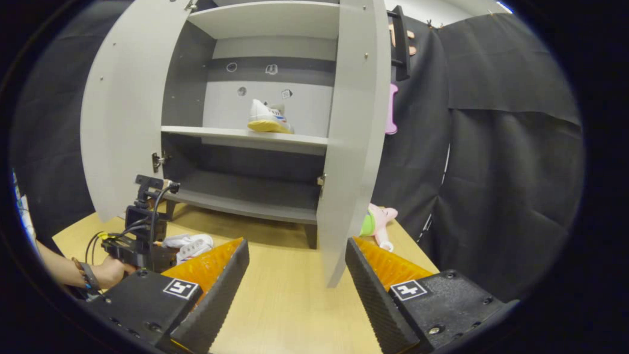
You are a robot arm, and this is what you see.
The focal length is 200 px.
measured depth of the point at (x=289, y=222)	24 inches
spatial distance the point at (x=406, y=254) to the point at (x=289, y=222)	17 inches
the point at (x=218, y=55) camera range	22 inches
